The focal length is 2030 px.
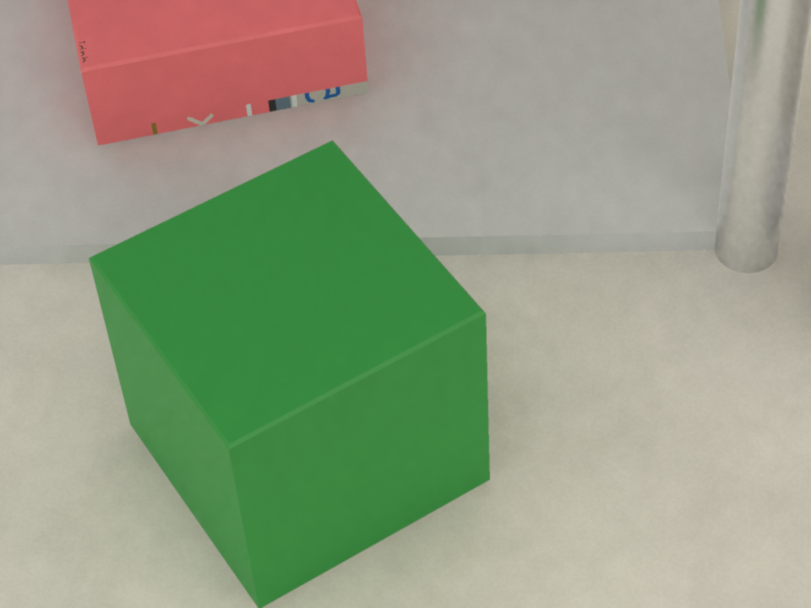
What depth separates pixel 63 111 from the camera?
0.56 meters

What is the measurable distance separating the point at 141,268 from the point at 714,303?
15.1cm

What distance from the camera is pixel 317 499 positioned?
1.450 feet

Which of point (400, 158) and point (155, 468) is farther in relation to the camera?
point (400, 158)

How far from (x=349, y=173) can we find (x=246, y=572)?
9.2 centimetres

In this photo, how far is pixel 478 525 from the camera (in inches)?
18.54

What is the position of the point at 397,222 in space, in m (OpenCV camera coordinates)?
(-0.002, -0.018, 0.448)

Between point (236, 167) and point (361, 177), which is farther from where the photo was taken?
point (236, 167)

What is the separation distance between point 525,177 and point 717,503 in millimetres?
107

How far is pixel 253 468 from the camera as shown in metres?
0.42

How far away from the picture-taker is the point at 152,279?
1.446 feet

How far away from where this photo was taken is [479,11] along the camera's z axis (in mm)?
573

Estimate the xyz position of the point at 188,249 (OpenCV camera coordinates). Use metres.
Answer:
(-0.047, -0.012, 0.446)

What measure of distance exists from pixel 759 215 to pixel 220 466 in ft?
0.51

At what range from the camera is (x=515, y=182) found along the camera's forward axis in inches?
20.88

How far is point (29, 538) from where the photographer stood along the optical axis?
1.556ft

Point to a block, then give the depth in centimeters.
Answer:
(298, 368), 42.3 centimeters

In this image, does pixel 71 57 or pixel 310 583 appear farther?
pixel 71 57
